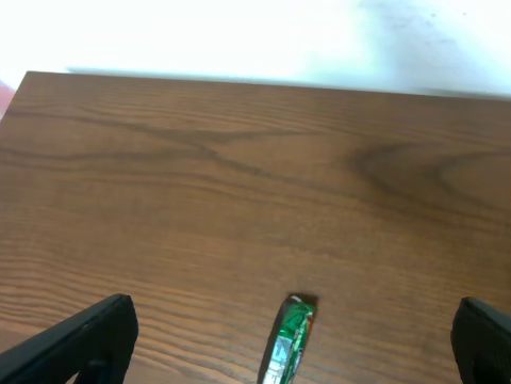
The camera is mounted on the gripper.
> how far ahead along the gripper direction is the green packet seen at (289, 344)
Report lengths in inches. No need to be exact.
About 6 in
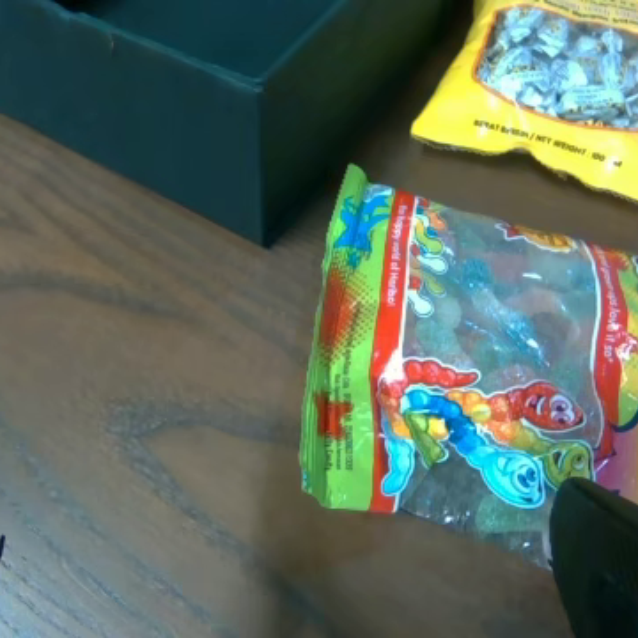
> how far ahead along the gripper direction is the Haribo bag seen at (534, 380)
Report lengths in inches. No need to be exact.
About 3 in
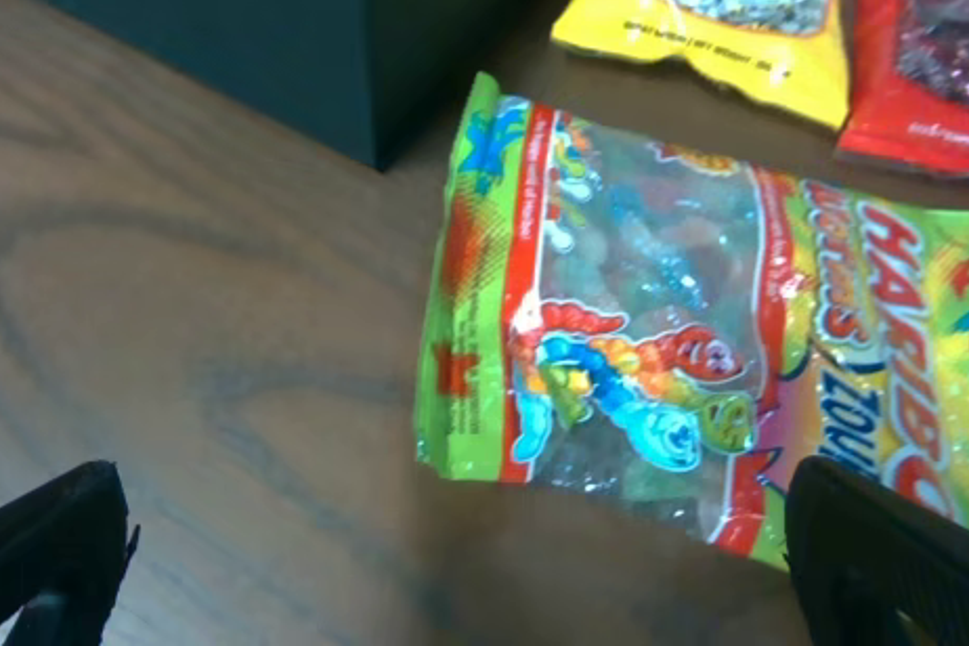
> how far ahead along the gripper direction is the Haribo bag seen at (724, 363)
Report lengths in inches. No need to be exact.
About 3 in
